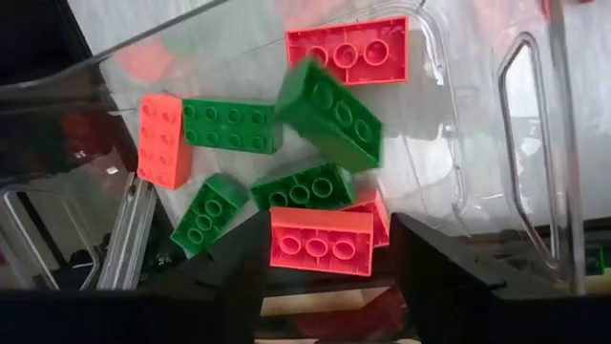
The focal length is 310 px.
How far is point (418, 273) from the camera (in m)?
0.091
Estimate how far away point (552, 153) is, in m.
0.183
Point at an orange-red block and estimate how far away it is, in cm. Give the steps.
Location: (164, 149)
Opposite edges: (164, 186), (166, 94)
Apparent span = sqrt((166 - 164)^2 + (186 - 94)^2) = 92 px
True span ≈ 6.7 cm
Depth = focal length * true span / apparent span = 310 * 6.7 / 92 = 22.6 cm
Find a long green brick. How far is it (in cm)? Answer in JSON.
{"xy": [221, 197], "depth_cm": 22.4}
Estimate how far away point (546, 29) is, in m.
0.164
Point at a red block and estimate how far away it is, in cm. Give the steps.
Location: (359, 49)
Opposite edges: (288, 57), (407, 48)
Apparent span = sqrt((407 - 288)^2 + (57 - 48)^2) = 119 px
True span ≈ 6.4 cm
Depth = focal length * true span / apparent span = 310 * 6.4 / 119 = 16.7 cm
